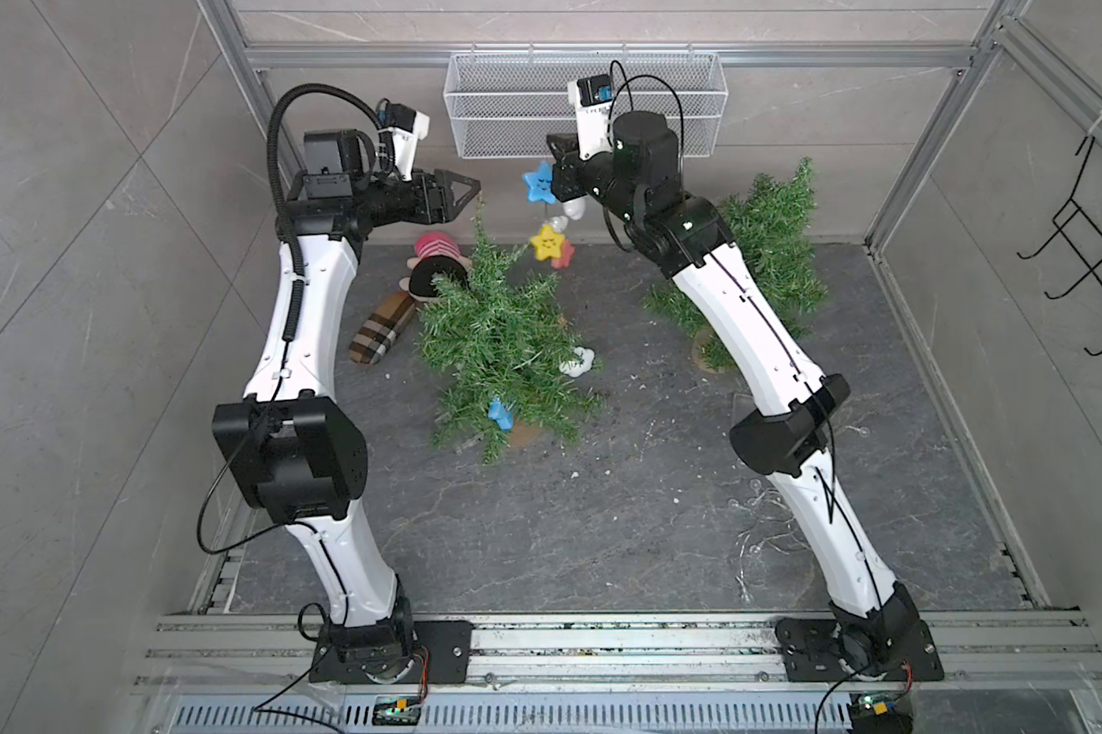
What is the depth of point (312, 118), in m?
1.047
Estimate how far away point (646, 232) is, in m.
0.603
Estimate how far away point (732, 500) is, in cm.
87.7
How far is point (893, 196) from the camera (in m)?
1.171
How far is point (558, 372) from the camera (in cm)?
82.1
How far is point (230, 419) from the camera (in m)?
0.471
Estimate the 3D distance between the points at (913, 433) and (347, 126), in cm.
97.4
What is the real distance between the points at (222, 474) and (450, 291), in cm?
37.9
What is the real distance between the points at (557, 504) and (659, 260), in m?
0.467
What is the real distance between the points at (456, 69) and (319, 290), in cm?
52.5
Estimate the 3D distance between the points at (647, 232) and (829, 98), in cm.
62.6
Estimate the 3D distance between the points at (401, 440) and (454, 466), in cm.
10.7
